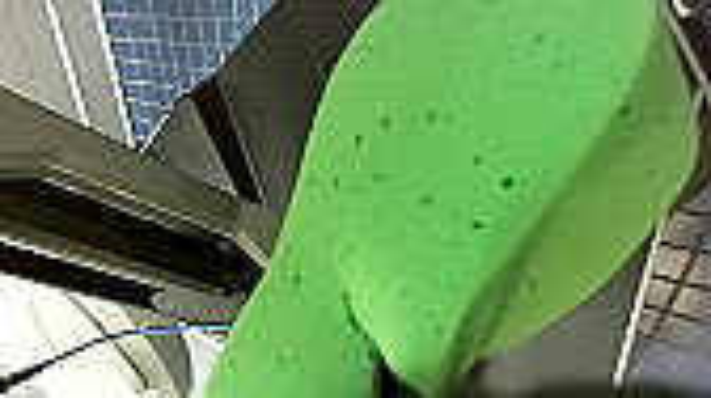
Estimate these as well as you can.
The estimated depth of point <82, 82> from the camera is 942 mm.
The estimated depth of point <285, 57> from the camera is 398 mm.
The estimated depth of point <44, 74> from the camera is 876 mm.
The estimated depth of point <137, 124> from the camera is 1030 mm.
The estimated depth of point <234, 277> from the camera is 273 mm.
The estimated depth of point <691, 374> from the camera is 481 mm.
